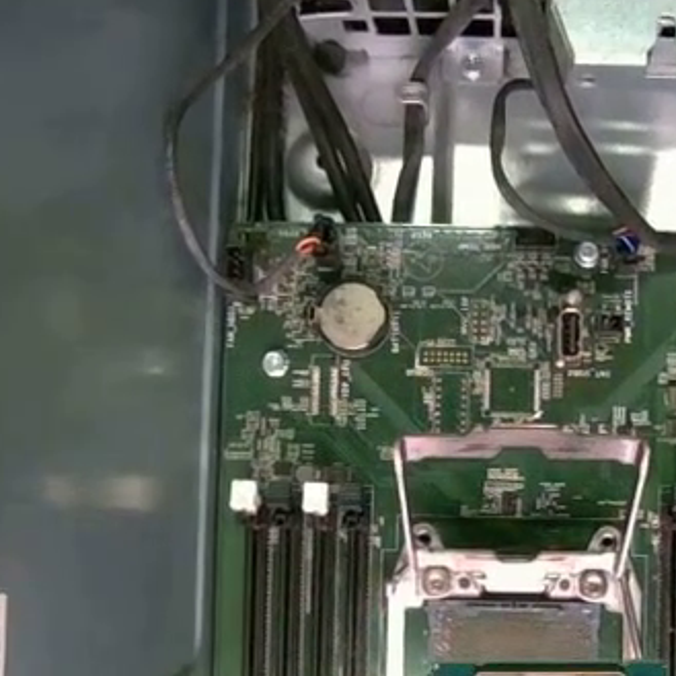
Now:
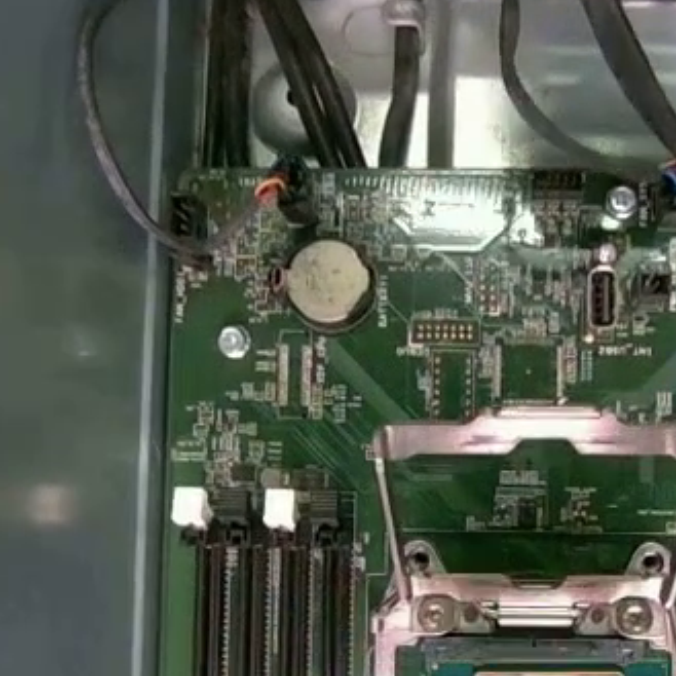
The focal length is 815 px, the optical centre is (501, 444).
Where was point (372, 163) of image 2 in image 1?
[387, 216]
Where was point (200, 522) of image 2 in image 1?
[251, 508]
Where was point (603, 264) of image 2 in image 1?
[570, 306]
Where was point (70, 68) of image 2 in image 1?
[160, 158]
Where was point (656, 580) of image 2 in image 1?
[610, 555]
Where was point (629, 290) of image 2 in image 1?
[593, 325]
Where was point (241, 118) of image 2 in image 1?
[278, 176]
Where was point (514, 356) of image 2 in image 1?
[500, 377]
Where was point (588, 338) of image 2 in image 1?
[559, 363]
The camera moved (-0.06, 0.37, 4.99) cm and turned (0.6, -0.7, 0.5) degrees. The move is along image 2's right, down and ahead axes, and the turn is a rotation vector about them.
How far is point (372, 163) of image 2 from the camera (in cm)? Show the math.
In image 1: (387, 216)
Lens distortion: small
With the camera's turn undone = (387, 216) rotated by (-0.6, 0.7, -0.5) degrees = (396, 226)
Parallax in y = 226 - 163 = 63 px
Pixels from centre = 226 - 444 = -218 px
Depth = (focal length * move down - pixels from centre * move ahead) / parallax = (815 * 0.37 - (-218) * 4.99) / 63 = (301.55 - (-1087.82)) / 63 = 1389.37 / 63 = 22.1 cm
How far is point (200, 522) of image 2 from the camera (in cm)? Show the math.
In image 1: (251, 508)
Lens distortion: small
With the camera's turn undone = (251, 508) rotated by (-0.6, 0.7, -0.5) degrees = (262, 518)
Parallax in x = 262 - 200 = 62 px
Pixels from centre = 262 - 501 = -239 px
Depth = (focal length * move right - pixels from centre * move ahead) / parallax = (815 * (-0.06) - (-239) * 4.99) / 62 = (-48.9 - (-1192.61)) / 62 = 1143.71 / 62 = 18.4 cm
